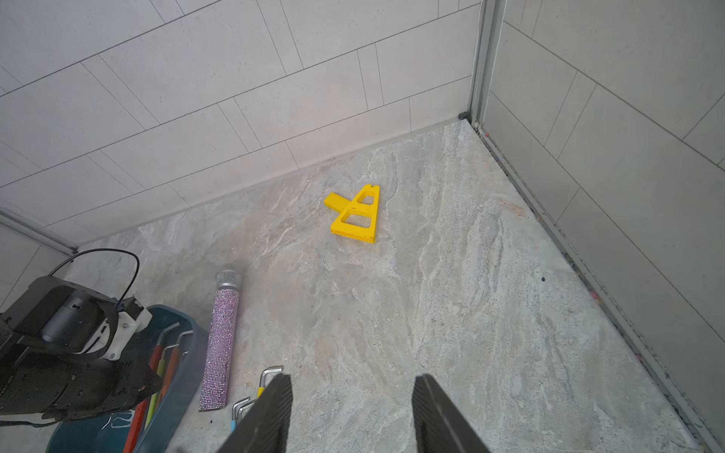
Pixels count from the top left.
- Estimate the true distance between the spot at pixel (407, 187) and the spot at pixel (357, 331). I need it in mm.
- 295 millimeters
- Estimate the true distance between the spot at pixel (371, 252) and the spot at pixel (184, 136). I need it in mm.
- 494 millimeters
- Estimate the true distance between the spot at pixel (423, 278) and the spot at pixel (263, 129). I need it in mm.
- 470 millimeters
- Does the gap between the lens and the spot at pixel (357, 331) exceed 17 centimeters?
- yes
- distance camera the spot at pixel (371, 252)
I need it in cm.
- 47.8 centimeters
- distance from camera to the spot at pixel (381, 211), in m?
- 0.523 meters
